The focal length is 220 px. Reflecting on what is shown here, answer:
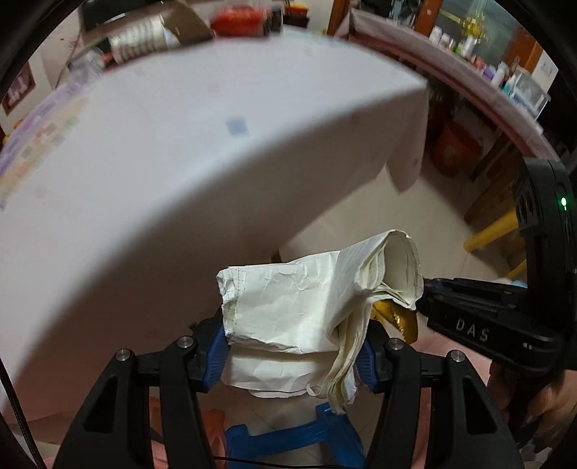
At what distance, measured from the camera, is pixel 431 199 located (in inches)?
39.67

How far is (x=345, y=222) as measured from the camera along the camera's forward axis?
2.831ft

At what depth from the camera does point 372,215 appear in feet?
2.93

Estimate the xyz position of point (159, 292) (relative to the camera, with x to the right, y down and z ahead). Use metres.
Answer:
(-0.069, 0.026, 0.103)

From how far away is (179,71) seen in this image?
14.4 centimetres

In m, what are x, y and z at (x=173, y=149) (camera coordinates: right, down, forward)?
(-0.057, -0.047, 0.094)

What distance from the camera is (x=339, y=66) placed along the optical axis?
0.17 m

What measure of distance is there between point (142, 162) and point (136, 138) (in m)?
0.03

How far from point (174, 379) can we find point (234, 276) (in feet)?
0.18

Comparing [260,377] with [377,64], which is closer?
[260,377]

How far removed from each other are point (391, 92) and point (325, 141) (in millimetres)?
112

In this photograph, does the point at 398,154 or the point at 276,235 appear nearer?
the point at 276,235

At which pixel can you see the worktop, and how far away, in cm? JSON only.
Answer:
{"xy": [180, 162], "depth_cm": 9.0}

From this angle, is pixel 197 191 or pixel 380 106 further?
pixel 380 106

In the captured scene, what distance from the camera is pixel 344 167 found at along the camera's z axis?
0.609ft

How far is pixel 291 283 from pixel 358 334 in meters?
0.04

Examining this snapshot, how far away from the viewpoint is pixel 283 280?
0.337 feet

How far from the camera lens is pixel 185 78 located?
0.441 feet
